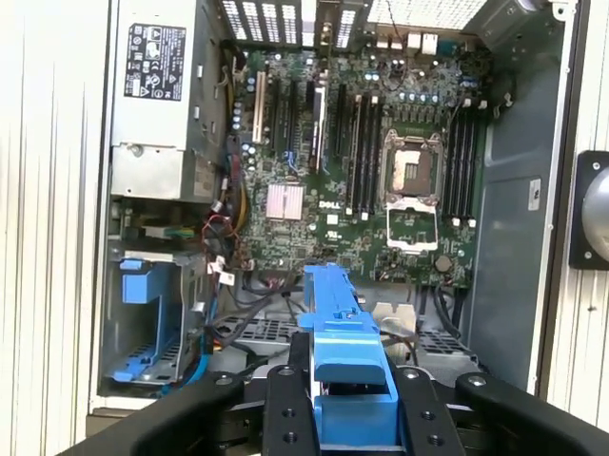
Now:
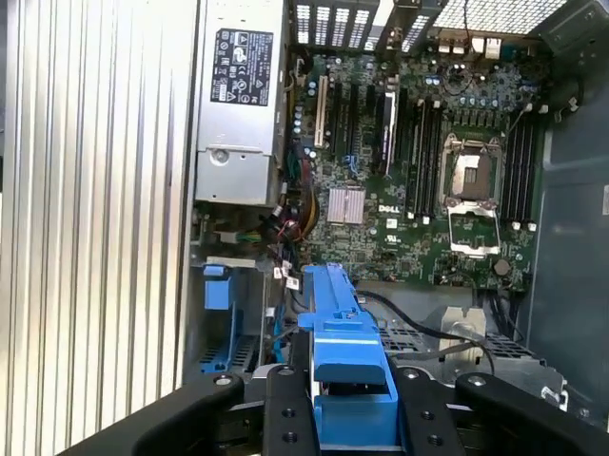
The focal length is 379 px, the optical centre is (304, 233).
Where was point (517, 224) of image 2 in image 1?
[456, 220]
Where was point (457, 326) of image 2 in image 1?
[387, 321]
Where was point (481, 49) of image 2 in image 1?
[417, 45]
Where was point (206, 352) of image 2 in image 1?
[138, 347]
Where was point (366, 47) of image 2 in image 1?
[304, 43]
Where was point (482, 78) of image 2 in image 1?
[422, 73]
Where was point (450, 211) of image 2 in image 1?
[389, 207]
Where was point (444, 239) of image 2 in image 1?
[385, 235]
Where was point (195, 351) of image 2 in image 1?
[123, 345]
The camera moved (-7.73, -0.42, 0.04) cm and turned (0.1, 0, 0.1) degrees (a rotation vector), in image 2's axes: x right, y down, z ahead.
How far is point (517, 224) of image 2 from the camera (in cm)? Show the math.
In image 1: (456, 220)
Lens distortion: small
Without the rotation = (456, 220) rotated by (-0.1, 0, -0.1) degrees = (456, 220)
Parallax in x = 456 - 517 = -61 px
Pixels from centre = 456 - 304 = 152 px
Depth = (focal length · move right - pixels from centre · move ahead) / parallax = (379 · (-7.73) - 152 · 0.04) / (-61) = (-2929.67 - 6.08) / (-61) = -2935.75 / (-61) = 48.1 cm
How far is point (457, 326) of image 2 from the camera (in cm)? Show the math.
In image 1: (387, 321)
Lens distortion: small
Without the rotation = (387, 321) rotated by (-0.1, 0, -0.1) degrees = (387, 322)
Parallax in x = 387 - 457 = -70 px
Pixels from centre = 387 - 304 = 83 px
Depth = (focal length · move right - pixels from centre · move ahead) / parallax = (379 · (-7.73) - 83 · 0.04) / (-70) = (-2929.67 - 3.32) / (-70) = -2932.99 / (-70) = 41.9 cm
